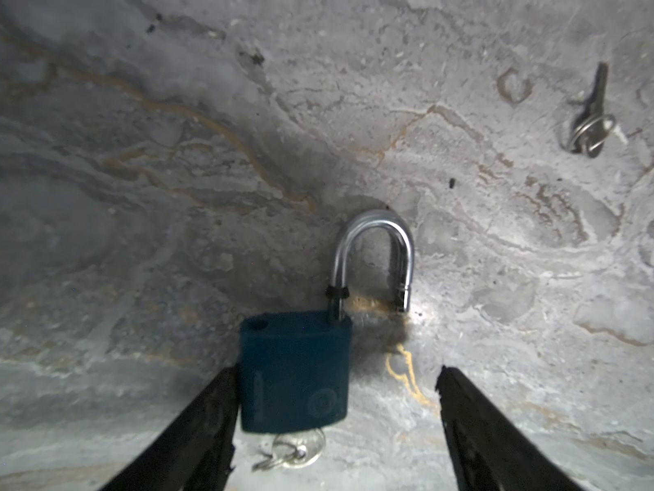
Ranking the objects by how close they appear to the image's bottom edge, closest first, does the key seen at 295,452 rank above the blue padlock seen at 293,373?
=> yes
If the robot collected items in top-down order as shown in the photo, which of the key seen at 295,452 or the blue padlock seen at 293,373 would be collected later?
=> the key
